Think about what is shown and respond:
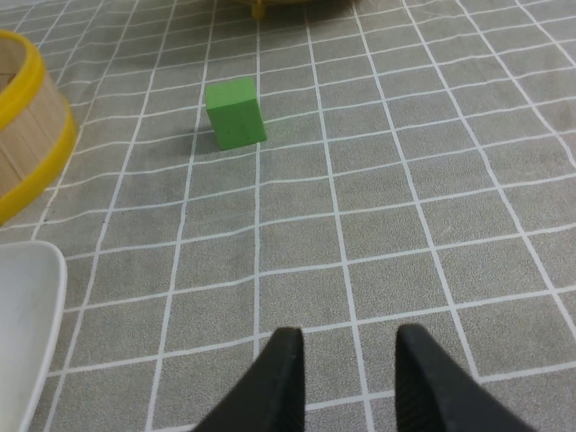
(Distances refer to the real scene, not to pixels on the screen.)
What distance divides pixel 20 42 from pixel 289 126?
225mm

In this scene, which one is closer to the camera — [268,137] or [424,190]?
[424,190]

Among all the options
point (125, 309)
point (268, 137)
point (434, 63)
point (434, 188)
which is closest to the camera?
point (125, 309)

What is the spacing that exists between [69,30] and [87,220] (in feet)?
1.200

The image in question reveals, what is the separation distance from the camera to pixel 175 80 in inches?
19.73

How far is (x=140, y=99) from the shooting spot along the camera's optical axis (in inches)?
19.07

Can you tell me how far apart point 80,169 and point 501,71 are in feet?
1.073

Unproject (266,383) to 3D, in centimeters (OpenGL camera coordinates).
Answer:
(-0.3, -2.8, -9.0)

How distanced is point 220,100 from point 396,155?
0.128 metres

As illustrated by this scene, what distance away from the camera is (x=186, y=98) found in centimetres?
47.1

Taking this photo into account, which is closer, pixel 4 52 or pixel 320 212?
pixel 320 212

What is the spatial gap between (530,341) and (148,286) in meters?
0.202

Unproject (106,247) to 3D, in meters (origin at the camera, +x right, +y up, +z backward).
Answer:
(-0.111, -0.019, -0.344)

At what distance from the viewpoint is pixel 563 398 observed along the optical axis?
218 millimetres

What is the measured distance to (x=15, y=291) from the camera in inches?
12.24

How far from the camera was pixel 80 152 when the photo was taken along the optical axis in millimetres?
436

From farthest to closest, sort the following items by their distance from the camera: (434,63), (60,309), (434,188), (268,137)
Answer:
(434,63)
(268,137)
(434,188)
(60,309)

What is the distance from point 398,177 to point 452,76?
129 millimetres

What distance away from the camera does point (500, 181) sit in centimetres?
32.2

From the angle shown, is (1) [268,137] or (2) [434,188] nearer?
(2) [434,188]

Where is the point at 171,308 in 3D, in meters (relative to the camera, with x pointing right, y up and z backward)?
(-0.062, -0.050, -0.296)

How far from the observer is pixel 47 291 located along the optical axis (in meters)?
0.296

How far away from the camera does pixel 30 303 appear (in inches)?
11.86
